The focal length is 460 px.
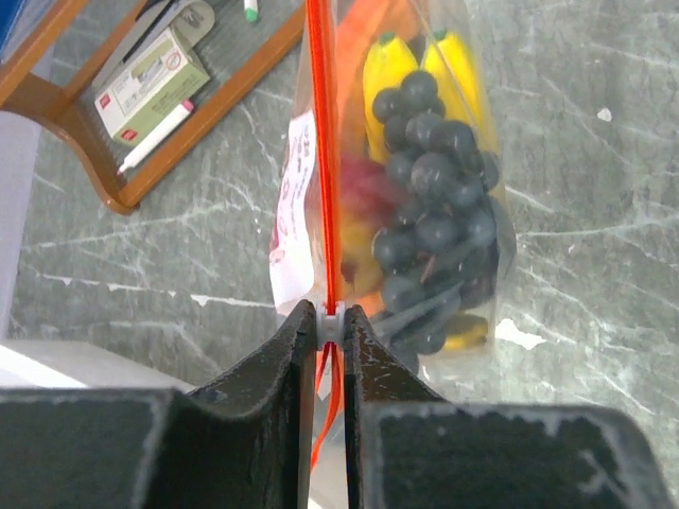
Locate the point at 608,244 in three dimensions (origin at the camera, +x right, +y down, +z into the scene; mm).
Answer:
(195, -7, 324)

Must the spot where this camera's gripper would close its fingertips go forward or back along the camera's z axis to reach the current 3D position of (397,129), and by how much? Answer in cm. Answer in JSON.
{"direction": "forward", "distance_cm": 2.7}

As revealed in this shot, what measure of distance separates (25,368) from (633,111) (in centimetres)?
47.7

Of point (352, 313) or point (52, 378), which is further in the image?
point (52, 378)

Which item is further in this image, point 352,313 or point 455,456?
point 352,313

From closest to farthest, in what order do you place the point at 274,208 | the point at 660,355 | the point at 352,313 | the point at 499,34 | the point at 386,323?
the point at 352,313 → the point at 386,323 → the point at 660,355 → the point at 499,34 → the point at 274,208

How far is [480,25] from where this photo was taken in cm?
38.0

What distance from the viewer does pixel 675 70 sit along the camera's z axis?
1.047 feet

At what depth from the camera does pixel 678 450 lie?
0.29m

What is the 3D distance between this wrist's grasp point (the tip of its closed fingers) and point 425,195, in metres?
0.06

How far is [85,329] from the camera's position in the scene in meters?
0.52

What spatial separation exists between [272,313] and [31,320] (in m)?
0.33

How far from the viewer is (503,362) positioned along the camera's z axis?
13.48 inches

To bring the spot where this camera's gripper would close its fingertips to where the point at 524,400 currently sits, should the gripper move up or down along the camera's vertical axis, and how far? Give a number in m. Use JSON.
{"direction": "down", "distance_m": 0.090}

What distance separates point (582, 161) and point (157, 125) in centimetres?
39.3

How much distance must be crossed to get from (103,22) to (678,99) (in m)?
0.61

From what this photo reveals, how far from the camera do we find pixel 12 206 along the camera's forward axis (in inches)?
22.35

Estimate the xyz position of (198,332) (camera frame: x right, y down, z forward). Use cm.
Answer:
(-13.8, 7.7, 45.5)

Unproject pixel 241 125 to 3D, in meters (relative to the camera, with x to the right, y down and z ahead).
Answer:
(-0.098, -0.130, 0.464)

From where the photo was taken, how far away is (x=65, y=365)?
36.8 cm

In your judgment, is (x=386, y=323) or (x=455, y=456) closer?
(x=455, y=456)

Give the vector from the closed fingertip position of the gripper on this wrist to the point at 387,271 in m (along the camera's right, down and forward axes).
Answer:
(0.020, -0.012, 0.022)

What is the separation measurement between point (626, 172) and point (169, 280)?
1.384ft

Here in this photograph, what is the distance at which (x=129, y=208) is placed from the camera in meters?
0.48

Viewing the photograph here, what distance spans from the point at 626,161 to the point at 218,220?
35.8 centimetres

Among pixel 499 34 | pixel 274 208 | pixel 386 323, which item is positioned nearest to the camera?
pixel 386 323

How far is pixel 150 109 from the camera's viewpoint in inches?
17.71
